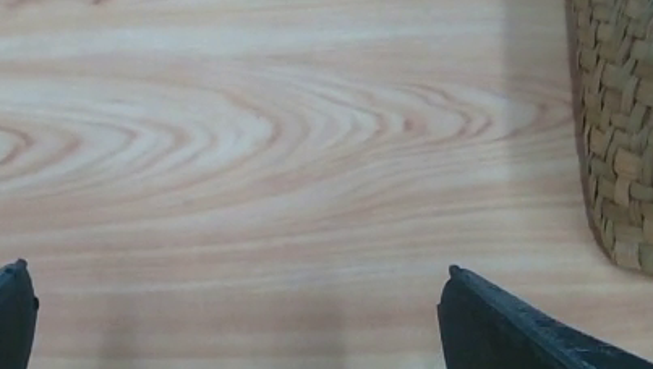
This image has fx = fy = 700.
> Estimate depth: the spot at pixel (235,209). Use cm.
22.3 centimeters
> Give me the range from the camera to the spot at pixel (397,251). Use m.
0.219 meters
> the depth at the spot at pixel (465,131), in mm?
241 millimeters
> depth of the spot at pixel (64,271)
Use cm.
21.0 centimeters
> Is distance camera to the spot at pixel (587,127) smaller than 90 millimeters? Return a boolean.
false
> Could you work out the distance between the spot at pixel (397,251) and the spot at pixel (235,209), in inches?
2.1 inches
